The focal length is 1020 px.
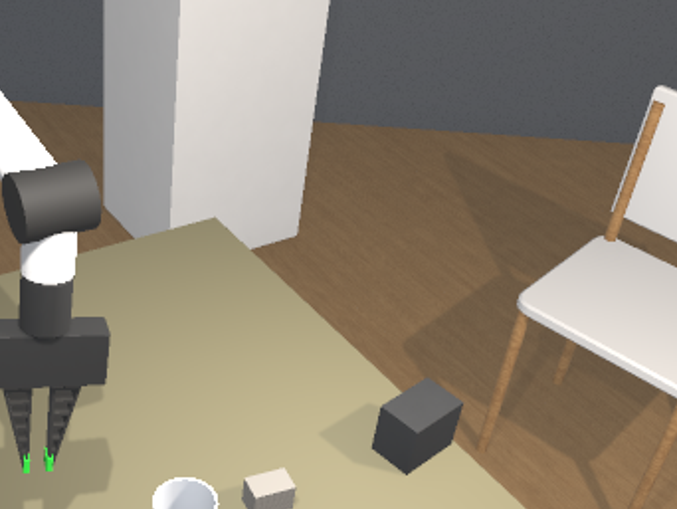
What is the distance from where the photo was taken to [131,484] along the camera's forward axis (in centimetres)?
120.8

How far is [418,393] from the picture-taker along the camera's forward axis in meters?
1.308

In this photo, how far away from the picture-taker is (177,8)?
2495 mm

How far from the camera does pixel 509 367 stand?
234.1 centimetres

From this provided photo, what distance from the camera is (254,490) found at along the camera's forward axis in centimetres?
118.0

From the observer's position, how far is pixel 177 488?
1.083 meters

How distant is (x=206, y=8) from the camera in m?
2.533
